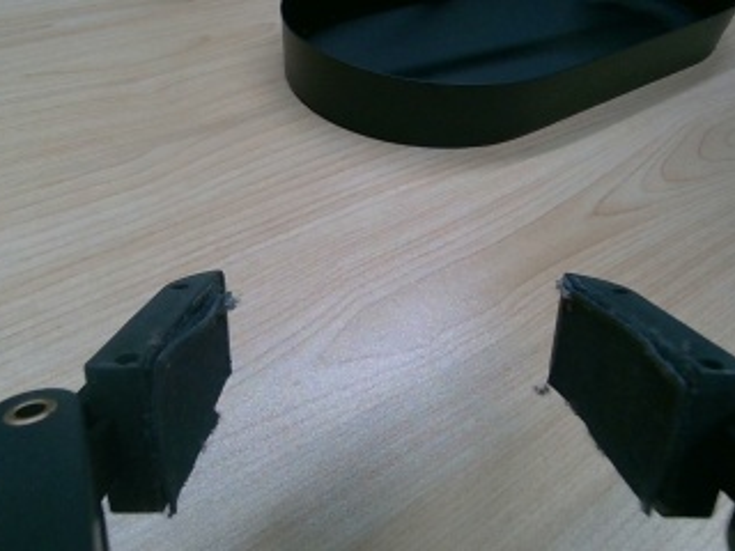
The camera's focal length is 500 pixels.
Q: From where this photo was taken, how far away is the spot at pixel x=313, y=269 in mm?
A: It's about 175 mm away.
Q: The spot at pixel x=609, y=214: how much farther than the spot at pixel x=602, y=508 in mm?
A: Around 76 mm, I think.
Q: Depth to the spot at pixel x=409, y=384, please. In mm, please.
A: Roughly 148 mm.
